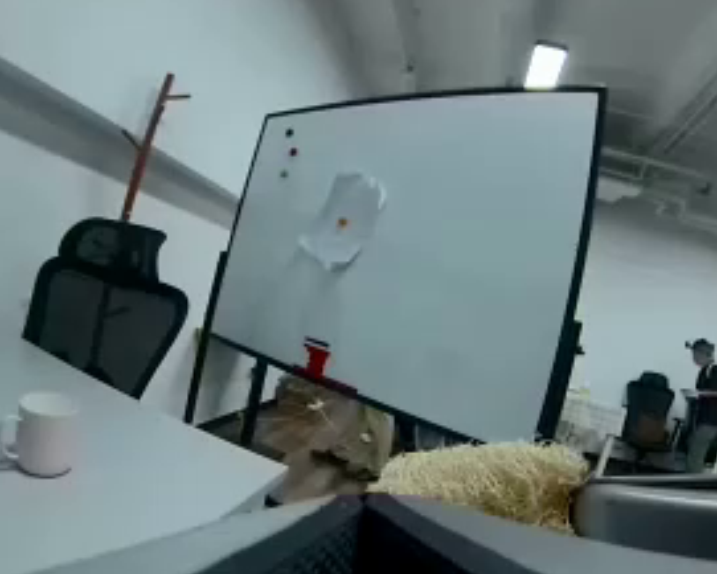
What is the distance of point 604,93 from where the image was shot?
83.9 centimetres

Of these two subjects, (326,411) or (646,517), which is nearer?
(646,517)

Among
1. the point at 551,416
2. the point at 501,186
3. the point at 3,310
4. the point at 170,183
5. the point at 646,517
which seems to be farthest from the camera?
the point at 170,183

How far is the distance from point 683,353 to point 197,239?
453.8 centimetres

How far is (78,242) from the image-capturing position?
100.4cm

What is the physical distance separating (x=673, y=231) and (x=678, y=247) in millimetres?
186

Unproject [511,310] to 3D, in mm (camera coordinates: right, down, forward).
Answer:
(344, 52, 865)

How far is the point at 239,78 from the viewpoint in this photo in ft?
5.892

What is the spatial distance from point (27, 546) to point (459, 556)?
466 mm

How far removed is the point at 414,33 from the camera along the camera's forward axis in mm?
2897

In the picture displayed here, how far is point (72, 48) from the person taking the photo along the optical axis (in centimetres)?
96.2

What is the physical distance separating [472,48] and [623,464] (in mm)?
4061

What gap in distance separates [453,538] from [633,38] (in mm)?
3595

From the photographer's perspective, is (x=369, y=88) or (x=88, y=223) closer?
(x=88, y=223)

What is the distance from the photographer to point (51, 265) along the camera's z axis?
3.367ft

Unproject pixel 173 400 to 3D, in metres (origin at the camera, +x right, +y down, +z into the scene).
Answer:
(-1.049, 0.642, 2.092)

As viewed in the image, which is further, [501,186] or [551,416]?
[501,186]

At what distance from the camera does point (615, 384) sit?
3.603 m

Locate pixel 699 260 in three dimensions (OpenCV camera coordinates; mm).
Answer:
(3682, -313, 3570)

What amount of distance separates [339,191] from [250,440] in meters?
1.733

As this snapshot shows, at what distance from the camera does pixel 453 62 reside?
3219 millimetres

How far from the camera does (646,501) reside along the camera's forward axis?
0.338 ft

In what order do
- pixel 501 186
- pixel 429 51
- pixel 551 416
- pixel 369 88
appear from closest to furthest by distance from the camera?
pixel 551 416, pixel 501 186, pixel 429 51, pixel 369 88
